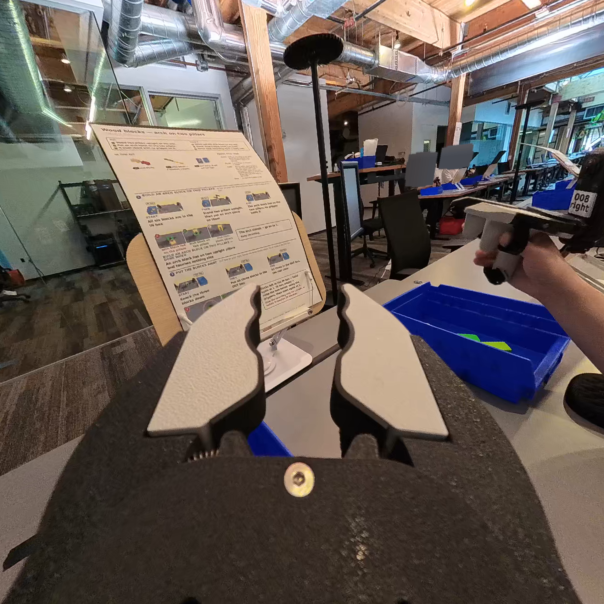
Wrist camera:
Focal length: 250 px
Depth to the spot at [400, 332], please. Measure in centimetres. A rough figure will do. about 9 cm
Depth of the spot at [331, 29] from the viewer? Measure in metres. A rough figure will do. about 3.98 m
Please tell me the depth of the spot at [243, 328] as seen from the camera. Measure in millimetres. about 95 mm
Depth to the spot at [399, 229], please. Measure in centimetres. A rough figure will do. about 150 cm
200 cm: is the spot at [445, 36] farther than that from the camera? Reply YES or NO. YES
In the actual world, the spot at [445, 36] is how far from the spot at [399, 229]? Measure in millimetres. about 5370 mm
